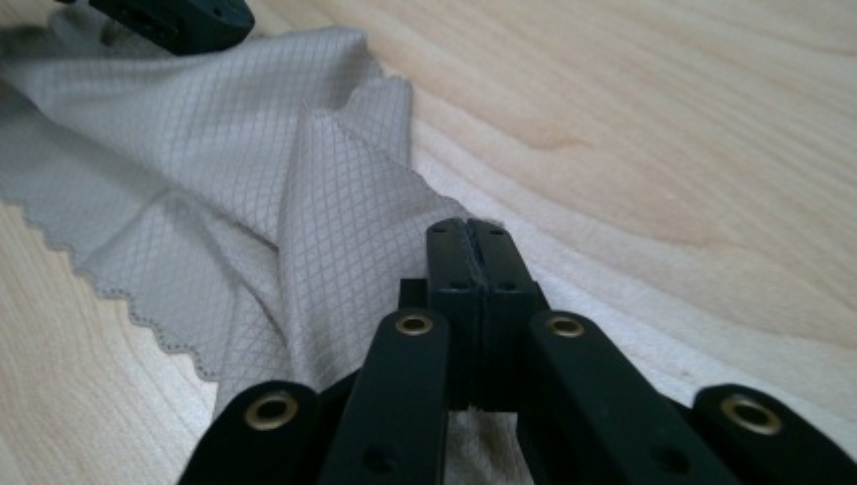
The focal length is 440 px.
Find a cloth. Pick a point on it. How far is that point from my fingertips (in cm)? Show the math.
Where the fingertips would meet: at (462, 276), depth ≈ 11.2 cm
Cloth: at (225, 190), depth ≈ 11.5 cm
Forward = object depth - fingertip depth = 11.5 - 11.2 = 0.3 cm
Right of the fingertips ≈ -6.2 cm
Down from the fingertips ≈ -2.2 cm
Distance = √(forward² + right² + down²) = √(0.3² + (-6.2)² + (-2.2)²) = 6.6 cm
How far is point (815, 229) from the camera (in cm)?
12.7
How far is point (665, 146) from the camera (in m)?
0.142
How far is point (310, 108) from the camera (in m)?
0.132
